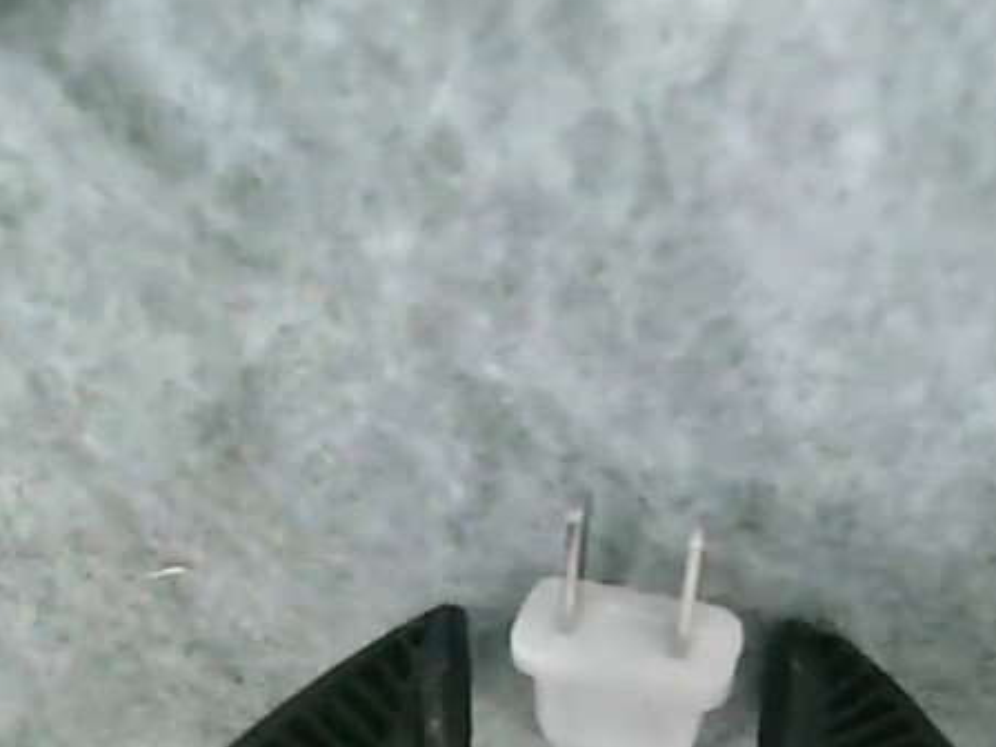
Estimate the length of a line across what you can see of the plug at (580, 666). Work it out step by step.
Physical size ≈ 2.6 cm
Edge pixels: (510, 631), (698, 727)
Apparent size = √((698 - 510)² + (727 - 631)²) = 211 px
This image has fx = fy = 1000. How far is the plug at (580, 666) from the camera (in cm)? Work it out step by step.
Depth = focal length × physical size / apparent size = 1000 × 2.6 / 211 = 12.3 cm
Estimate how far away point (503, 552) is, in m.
0.127
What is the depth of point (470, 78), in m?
0.100
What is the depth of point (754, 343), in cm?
10.9
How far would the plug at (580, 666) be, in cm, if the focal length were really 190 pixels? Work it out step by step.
Depth = focal length × physical size / apparent size = 190 × 2.6 / 211 = 2.3 cm
